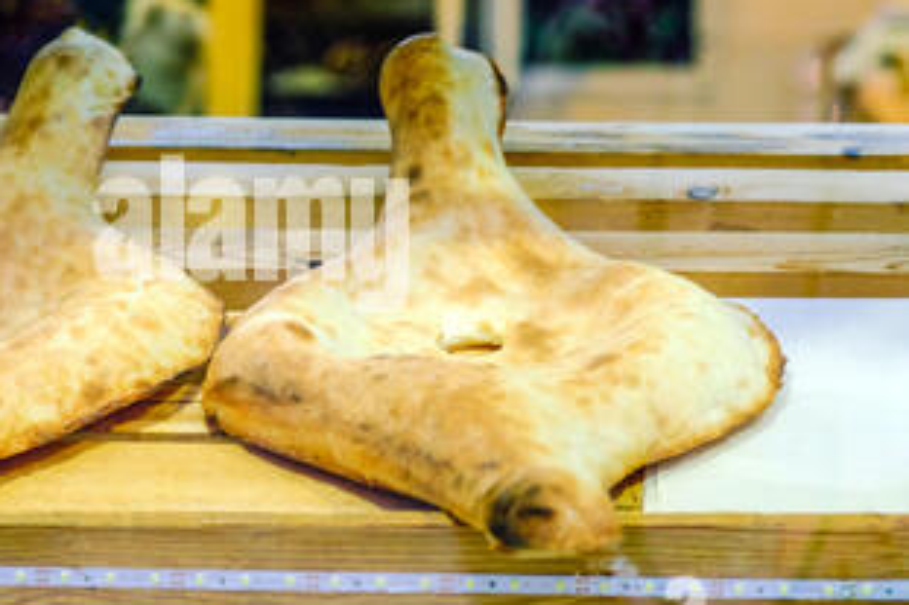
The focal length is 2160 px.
What is the true 3D distance from pixel (39, 372) to the pastry on lower shelf at (486, 340)?
Roughly 20.4 cm
depth of the pastry on lower shelf at (486, 340)
Roughly 97.6 cm
Roughly how far is pixel (852, 147) from pixel (56, 434) in the actual scene?
Roughly 57.1 cm
Judge whether pixel (39, 372) lies more than 200 cm away from the camera. True or false?
False
Tell me the distance from the viewpoint to pixel (331, 375).
Roughly 91.3 cm
